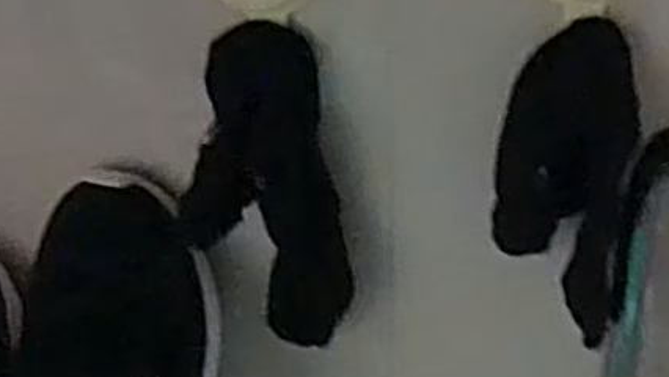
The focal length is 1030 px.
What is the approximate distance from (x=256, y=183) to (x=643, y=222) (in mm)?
205

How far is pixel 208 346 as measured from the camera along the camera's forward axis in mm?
599

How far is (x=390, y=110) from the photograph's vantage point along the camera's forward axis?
1.864ft

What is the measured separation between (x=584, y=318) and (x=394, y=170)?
134mm

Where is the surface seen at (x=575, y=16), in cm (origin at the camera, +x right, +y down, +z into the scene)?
(12.1, -8.6, 52.3)

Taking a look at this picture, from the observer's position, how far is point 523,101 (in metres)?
0.540

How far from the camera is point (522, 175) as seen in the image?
551 millimetres

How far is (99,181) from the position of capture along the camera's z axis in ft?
1.893

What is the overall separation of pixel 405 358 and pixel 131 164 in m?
0.209

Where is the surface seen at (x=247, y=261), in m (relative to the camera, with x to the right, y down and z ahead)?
(-0.053, 0.045, 0.628)

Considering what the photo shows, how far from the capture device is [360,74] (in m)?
0.560

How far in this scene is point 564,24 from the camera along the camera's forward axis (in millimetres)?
524

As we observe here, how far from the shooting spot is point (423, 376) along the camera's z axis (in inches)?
25.39

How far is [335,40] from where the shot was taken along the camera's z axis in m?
0.550

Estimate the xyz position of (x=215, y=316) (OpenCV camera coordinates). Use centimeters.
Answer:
(-7.0, 7.5, 60.4)
